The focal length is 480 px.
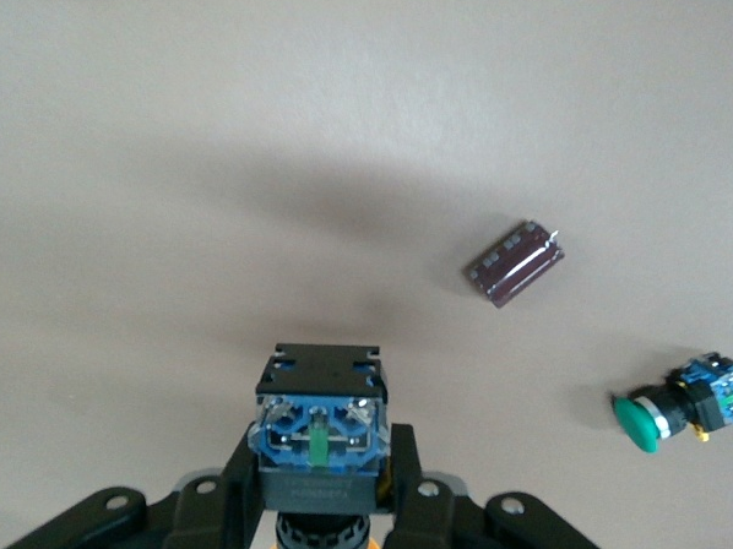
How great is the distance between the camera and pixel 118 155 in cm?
29.1

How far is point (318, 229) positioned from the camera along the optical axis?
30.1cm

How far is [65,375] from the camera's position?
0.330 metres

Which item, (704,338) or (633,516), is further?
(633,516)

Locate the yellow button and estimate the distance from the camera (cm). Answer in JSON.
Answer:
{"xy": [321, 441], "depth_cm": 13.2}

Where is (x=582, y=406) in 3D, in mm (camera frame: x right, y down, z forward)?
(151, 92, 330)

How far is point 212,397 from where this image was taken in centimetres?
33.3

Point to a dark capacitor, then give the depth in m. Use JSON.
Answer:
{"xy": [515, 264], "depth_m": 0.281}

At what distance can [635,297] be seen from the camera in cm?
31.0

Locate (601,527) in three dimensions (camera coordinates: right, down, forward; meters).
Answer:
(0.178, 0.192, 0.356)

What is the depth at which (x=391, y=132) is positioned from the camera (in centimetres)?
28.6

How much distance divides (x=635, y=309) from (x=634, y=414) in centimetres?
6.9

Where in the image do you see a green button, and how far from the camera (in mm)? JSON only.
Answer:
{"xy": [680, 405], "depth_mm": 305}

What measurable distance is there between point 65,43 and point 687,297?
416mm

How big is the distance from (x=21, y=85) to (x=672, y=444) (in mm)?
491

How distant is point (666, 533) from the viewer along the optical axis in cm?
35.7

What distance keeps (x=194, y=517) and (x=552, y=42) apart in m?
0.291

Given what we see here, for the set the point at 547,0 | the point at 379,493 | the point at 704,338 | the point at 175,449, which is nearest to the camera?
the point at 379,493

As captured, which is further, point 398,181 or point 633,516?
point 633,516

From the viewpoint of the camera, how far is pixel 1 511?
360 millimetres
